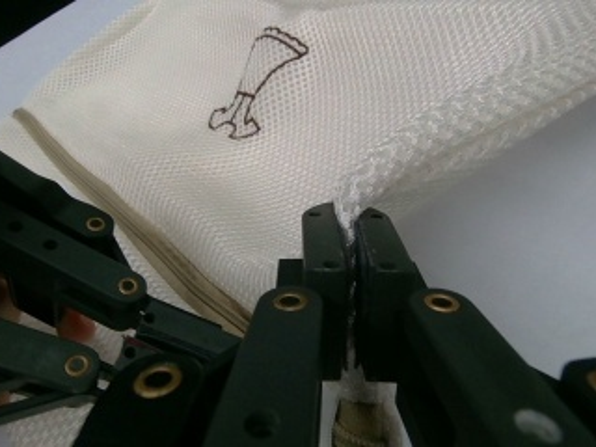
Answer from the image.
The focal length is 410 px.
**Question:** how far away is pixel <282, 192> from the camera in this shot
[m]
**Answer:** 0.182

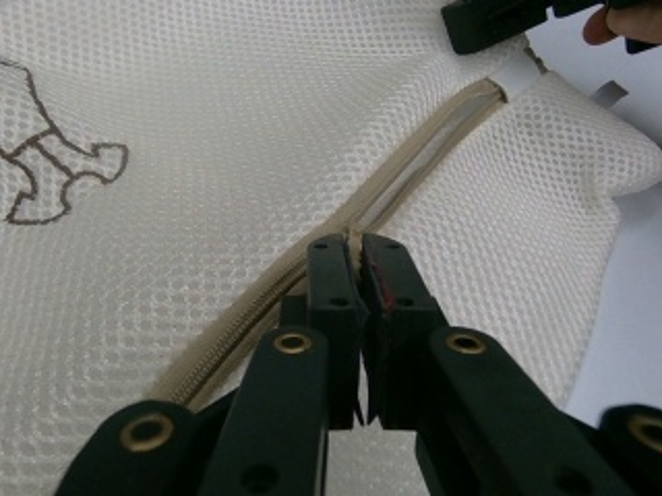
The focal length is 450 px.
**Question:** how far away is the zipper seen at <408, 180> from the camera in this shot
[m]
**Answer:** 0.180

